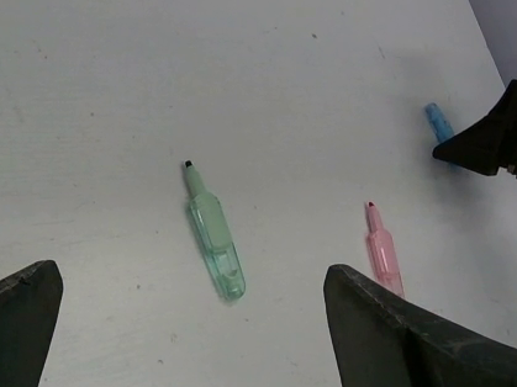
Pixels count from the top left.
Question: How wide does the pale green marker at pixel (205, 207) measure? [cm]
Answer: 2.4 cm

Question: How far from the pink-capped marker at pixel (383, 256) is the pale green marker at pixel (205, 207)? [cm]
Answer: 20.0 cm

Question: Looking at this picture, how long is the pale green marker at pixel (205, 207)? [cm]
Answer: 11.8 cm

